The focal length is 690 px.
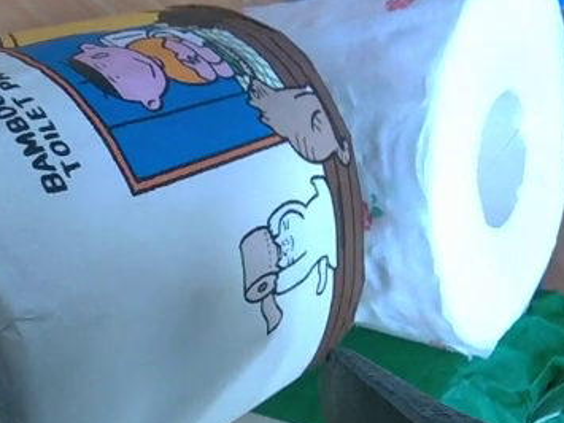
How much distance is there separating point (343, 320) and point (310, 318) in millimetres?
17

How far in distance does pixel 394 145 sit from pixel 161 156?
0.07 meters

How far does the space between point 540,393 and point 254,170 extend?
15.1 cm

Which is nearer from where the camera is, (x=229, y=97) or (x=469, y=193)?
(x=229, y=97)

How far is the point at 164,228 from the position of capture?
0.428 feet

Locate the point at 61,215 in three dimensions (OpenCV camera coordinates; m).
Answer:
(-0.038, 0.000, 0.116)

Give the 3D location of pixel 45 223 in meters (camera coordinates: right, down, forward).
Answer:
(-0.041, 0.002, 0.113)

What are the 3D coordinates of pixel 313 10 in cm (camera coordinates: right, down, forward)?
(0.8, -5.7, 21.0)

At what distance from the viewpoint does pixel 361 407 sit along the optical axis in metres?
0.13

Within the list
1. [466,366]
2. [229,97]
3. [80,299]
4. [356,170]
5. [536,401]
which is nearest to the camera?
[80,299]

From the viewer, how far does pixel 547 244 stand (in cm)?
25.4

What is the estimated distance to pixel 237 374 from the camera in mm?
147

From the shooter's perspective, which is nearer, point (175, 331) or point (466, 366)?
point (175, 331)

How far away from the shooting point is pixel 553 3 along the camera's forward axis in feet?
0.75

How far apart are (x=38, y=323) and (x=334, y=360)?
2.51 inches

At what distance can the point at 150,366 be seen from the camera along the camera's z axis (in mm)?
128

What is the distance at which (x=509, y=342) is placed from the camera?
241 mm

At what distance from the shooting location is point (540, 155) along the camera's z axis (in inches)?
9.57

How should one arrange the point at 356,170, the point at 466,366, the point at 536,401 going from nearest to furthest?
the point at 356,170 → the point at 466,366 → the point at 536,401

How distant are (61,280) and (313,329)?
2.85 inches

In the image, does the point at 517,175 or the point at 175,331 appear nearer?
the point at 175,331

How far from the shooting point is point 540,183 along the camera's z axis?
0.25 meters

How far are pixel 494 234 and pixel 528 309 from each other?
47 millimetres
